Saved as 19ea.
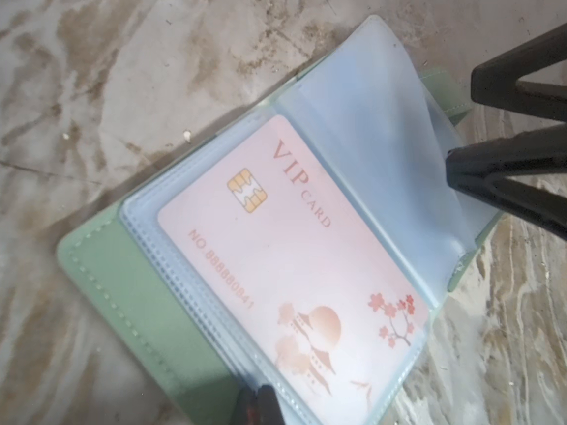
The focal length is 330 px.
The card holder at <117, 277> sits 8.7 cm from the camera.
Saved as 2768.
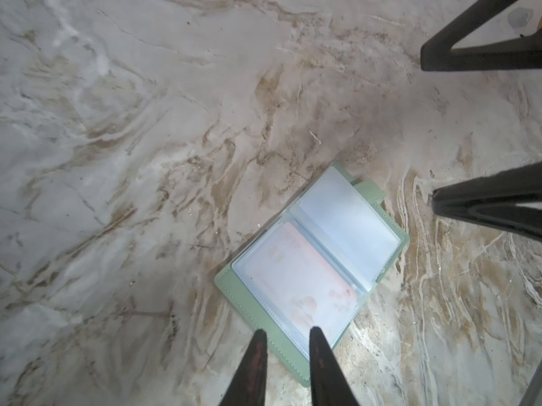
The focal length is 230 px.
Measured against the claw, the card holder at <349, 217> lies right.
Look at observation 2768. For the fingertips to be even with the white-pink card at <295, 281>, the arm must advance 8.2 cm.
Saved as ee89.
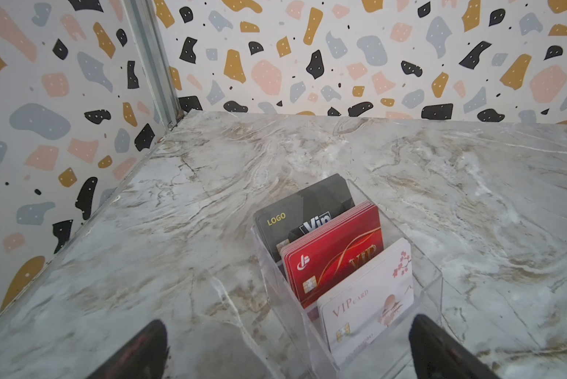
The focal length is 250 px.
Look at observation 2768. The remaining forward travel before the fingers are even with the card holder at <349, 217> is 12.5 cm.
